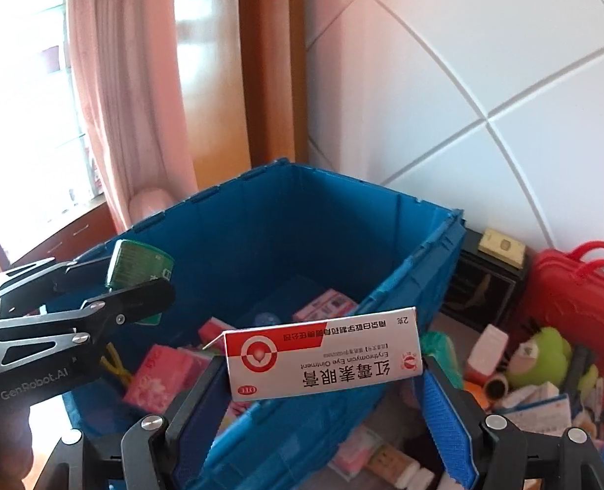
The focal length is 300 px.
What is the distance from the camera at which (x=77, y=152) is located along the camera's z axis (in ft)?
4.501

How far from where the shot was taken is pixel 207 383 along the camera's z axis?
9.0 cm

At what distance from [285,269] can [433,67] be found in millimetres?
577

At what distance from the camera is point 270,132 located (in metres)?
0.744

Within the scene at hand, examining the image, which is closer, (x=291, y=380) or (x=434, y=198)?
(x=291, y=380)

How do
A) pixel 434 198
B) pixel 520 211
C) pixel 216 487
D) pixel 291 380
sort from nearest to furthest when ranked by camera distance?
pixel 291 380
pixel 216 487
pixel 520 211
pixel 434 198

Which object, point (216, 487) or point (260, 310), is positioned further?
point (260, 310)

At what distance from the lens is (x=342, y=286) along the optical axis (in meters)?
0.678

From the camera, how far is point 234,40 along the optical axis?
2.030ft

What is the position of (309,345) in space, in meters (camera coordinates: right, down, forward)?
(0.002, 0.033, 0.098)

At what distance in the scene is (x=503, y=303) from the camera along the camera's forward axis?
1.690ft

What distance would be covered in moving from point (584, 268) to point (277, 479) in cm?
57.9

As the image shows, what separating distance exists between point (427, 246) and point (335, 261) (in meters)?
0.326

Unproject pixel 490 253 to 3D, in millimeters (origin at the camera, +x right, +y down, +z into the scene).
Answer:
(376, 8, 532)

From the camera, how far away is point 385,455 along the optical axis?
35.6cm

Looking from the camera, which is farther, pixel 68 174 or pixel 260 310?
pixel 68 174

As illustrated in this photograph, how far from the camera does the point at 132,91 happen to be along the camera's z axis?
3.608ft

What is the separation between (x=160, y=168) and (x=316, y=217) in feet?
3.462

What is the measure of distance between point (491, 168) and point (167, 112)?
122.2 cm

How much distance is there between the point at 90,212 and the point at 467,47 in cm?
179.7

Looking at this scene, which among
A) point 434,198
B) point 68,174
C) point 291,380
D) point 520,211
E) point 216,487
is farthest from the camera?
point 68,174

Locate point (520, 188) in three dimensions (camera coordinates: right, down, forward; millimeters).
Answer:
(456, -135, 520)

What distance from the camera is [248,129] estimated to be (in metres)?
0.786
